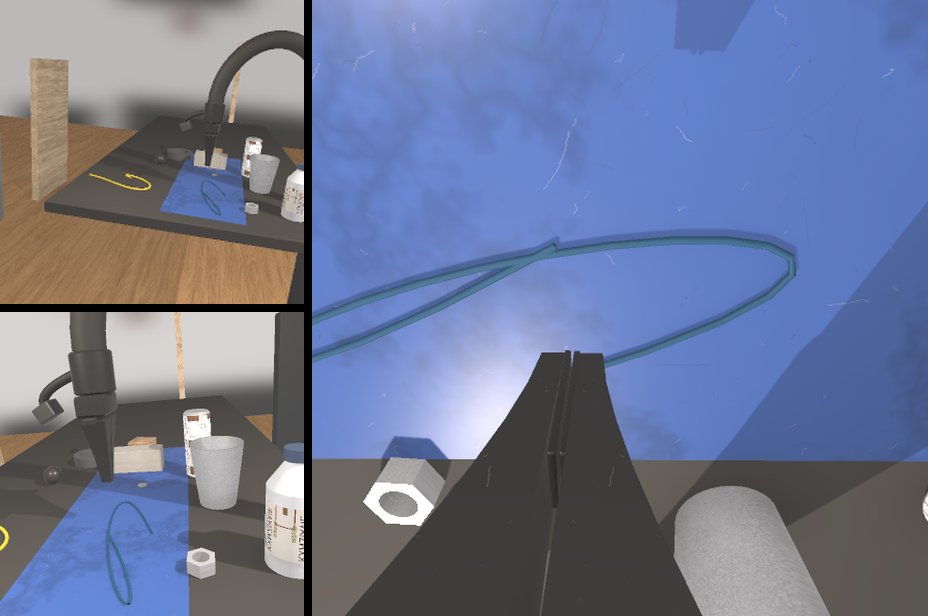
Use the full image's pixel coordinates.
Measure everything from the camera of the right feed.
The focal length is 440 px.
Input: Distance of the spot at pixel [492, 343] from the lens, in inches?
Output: Maybe 8.0 inches.
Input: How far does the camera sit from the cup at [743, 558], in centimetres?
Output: I'd say 20.3 centimetres.
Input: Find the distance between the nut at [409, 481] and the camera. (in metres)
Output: The depth is 0.225 metres.
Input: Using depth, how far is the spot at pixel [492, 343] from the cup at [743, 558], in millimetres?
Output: Somewhere around 153 millimetres.
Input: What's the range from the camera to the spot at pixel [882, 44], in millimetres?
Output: Close to 145 millimetres.
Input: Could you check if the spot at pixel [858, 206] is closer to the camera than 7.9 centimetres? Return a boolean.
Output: false
